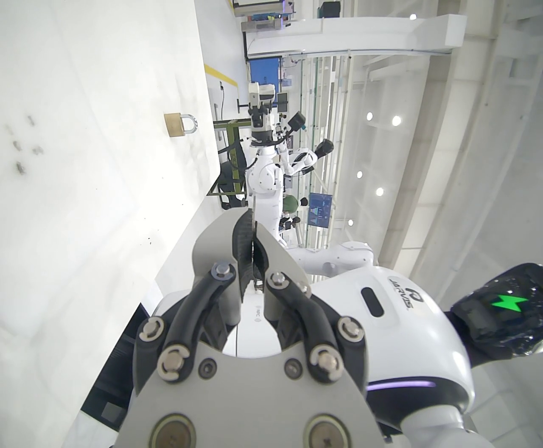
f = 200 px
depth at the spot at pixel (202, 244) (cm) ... 10.4
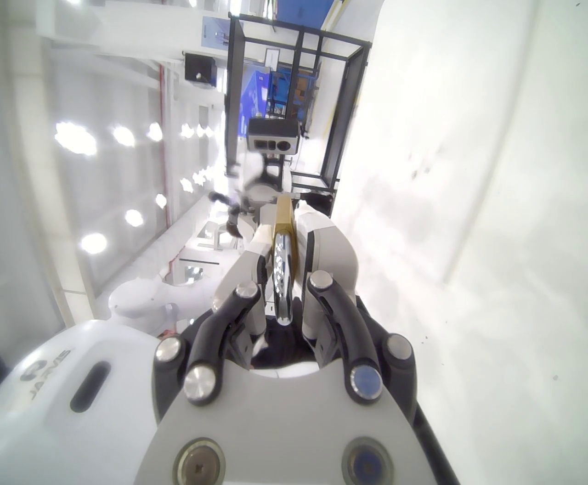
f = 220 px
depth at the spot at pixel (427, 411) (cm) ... 22.8
